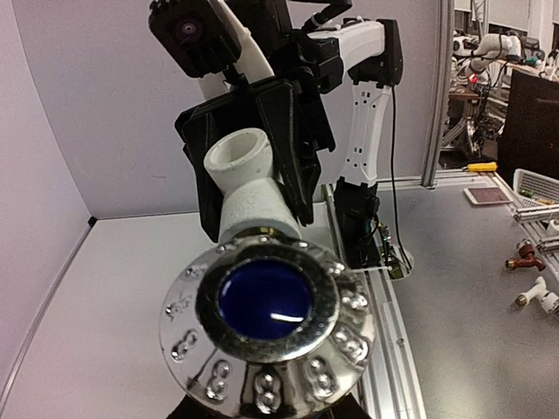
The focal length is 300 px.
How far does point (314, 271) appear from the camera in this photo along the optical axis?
77 mm

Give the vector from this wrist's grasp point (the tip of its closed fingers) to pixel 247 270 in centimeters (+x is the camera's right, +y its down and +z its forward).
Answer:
(-0.7, -3.4, -1.6)

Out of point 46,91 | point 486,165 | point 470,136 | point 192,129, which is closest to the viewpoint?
point 192,129

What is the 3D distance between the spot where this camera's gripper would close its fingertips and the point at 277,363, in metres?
0.039

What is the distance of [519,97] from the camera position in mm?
1042

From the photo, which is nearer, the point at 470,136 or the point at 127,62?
the point at 127,62

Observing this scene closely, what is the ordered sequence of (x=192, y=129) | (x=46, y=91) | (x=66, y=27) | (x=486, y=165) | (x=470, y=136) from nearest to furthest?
(x=192, y=129), (x=66, y=27), (x=46, y=91), (x=486, y=165), (x=470, y=136)

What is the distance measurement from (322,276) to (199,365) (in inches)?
1.53

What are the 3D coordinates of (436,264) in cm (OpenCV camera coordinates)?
(34.8, 12.7, 55.8)

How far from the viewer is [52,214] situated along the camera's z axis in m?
0.694

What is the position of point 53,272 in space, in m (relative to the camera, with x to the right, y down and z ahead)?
(-0.611, 0.193, 0.664)

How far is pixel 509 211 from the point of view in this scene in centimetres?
63.8

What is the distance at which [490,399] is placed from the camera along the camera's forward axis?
1.026 ft

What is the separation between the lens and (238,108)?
0.176m

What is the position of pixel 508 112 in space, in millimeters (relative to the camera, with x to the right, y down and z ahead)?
(1177, -457, 1107)

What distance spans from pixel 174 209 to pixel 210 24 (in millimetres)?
768

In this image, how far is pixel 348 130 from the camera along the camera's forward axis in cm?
69.9

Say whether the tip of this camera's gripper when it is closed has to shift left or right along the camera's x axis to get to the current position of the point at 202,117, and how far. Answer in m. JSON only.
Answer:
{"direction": "left", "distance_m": 0.042}

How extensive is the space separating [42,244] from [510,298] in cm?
112.7

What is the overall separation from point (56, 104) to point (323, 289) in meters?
0.903

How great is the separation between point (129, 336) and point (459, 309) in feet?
2.116

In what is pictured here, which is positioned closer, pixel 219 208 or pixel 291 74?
pixel 219 208

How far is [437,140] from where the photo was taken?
2.242 feet

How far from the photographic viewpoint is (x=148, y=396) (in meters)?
0.409

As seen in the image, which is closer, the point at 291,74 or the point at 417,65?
the point at 291,74

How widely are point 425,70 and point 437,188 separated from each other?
1.107 feet

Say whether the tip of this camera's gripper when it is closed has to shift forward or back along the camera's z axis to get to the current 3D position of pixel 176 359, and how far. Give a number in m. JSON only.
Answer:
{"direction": "back", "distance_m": 0.028}
